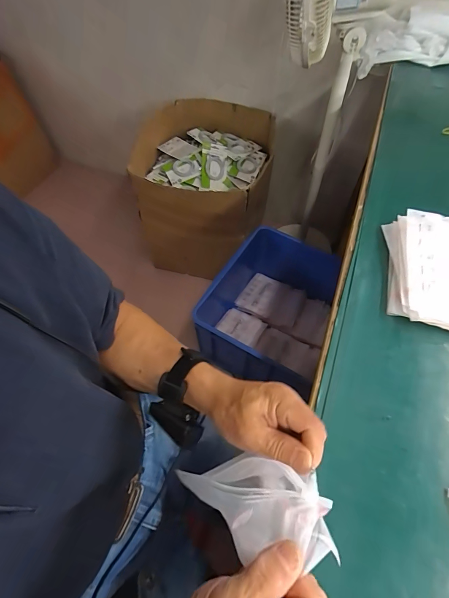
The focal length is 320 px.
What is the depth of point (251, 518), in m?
0.232
